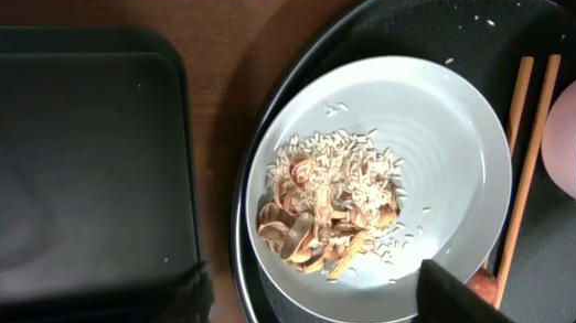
The plate at [401, 96] sideways from the fingers: how far in m? No need to be exact. Reply in plain English. About 0.06 m to the right, I think.
How far forward must the end effector still travel before its fingertips draw even with the round tray at [482, 12] in m? No need to be exact. Reply in plain English. 0.19 m.
Based on the hand-eye camera, up or down to aim at the round tray at [482, 12]? Reply in plain English. Up.
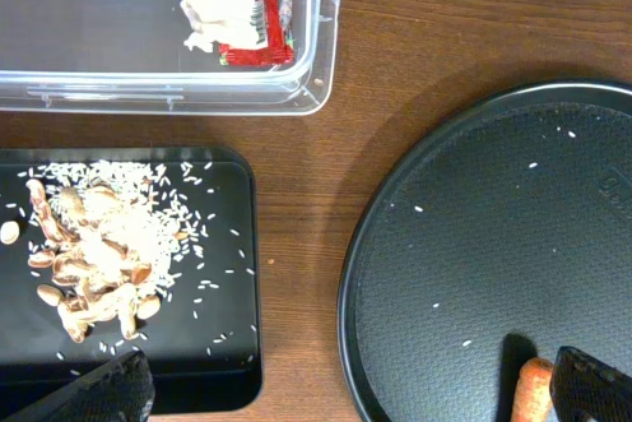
The tray at [7, 338] sideways from the fingers: how far in m? No need to be exact. Reply in plain English. About 0.26 m to the left, I think.
How far forward must the end effector still travel before its fingertips draw even with the tray at [7, 338] in m? No need to be exact. Reply in plain English. 0.17 m.
